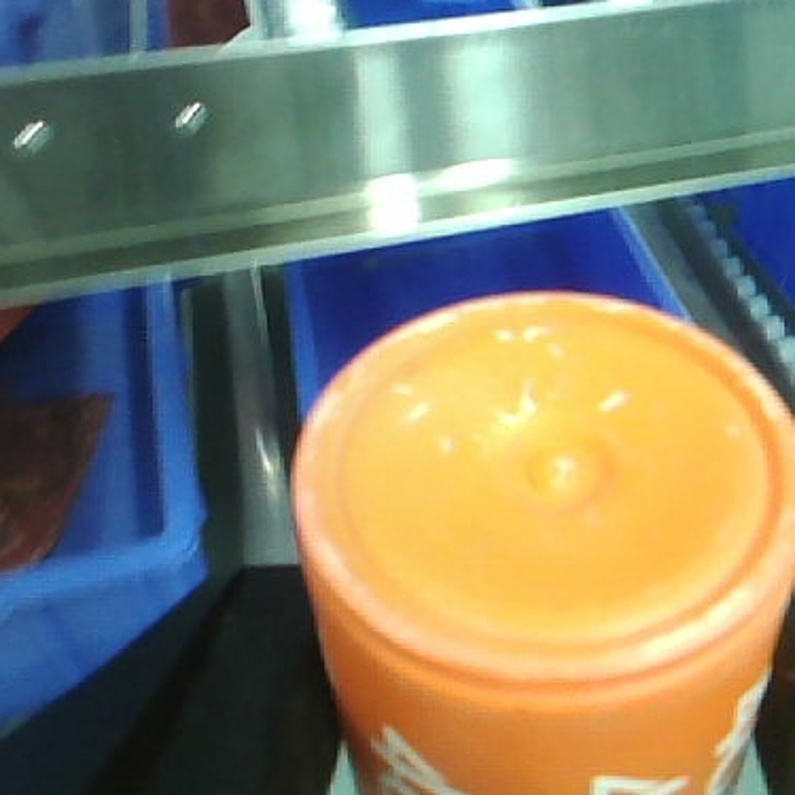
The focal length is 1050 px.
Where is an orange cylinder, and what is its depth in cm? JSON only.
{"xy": [552, 486], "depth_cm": 9.4}
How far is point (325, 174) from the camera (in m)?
0.455
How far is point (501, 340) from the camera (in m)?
0.107
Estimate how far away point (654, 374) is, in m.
0.104
